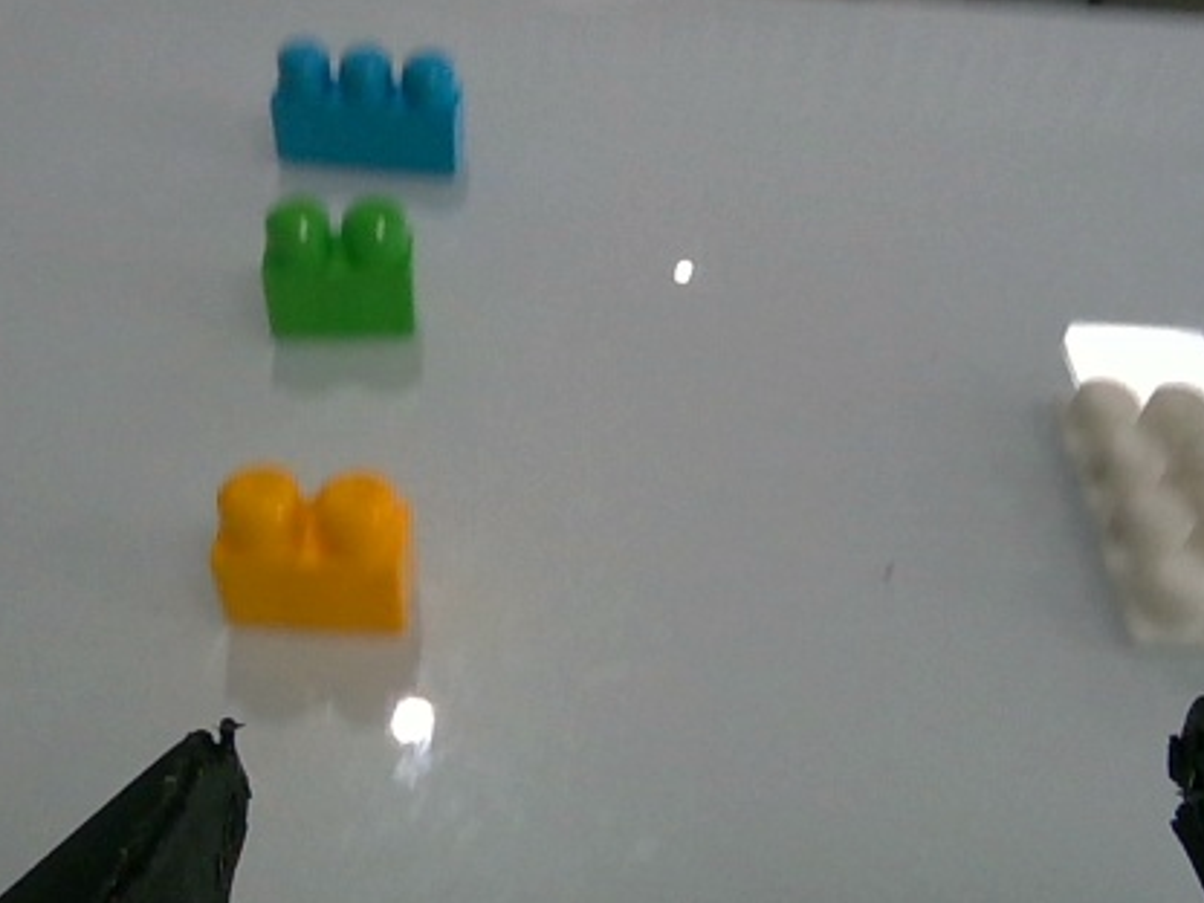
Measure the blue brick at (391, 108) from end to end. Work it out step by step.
Actual size: about 9.5 cm
Opposite edges: (273, 98), (460, 114)
Size in the image = sqrt((460 - 273)^2 + (114 - 98)^2) = 188 px
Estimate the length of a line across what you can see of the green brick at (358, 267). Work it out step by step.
Actual size: about 6.3 cm
Opposite edges: (261, 267), (412, 267)
Size in the image = 412 - 261 = 151 px
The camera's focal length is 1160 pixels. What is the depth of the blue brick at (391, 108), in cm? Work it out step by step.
Distance = focal length * actual size / size in the image = 1160 * 9.5 / 188 = 58.6 cm
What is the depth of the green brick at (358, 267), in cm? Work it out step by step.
Distance = focal length * actual size / size in the image = 1160 * 6.3 / 151 = 48.4 cm
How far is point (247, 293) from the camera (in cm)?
54.0
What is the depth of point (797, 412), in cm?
50.3
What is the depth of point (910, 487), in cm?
47.5
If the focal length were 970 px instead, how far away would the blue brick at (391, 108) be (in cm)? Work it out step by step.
Distance = focal length * actual size / size in the image = 970 * 9.5 / 188 = 49.0 cm
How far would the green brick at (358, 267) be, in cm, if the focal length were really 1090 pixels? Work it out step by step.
Distance = focal length * actual size / size in the image = 1090 * 6.3 / 151 = 45.5 cm
